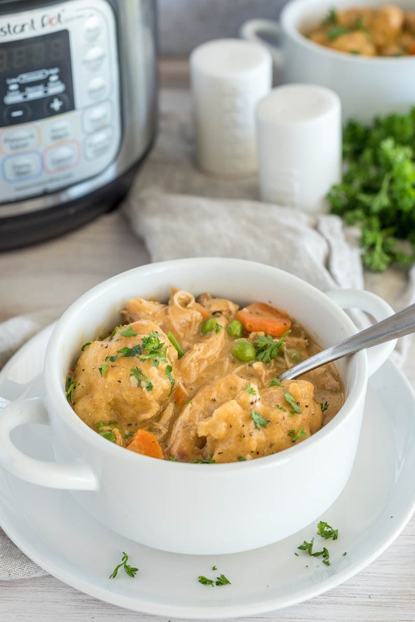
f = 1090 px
> What's the z-distance of the bowl handle near (374, 311) from the camera? Use cm.
41.1 centimetres
> Can you tell how far the white ceramic salt shaker near (227, 102) is from the camera? Use cm.
57.5 centimetres
> What's the z-distance of the carrot slice near (264, 319) from the camera? Use cm.
42.6 centimetres
> Does the camera see the surface at (226, 26) from a shorter distance than the surface at (51, 193)?
no
> So how far is the white ceramic salt shaker near (227, 102) from the carrot slice near (264, 319)? Use cm.
18.8 centimetres
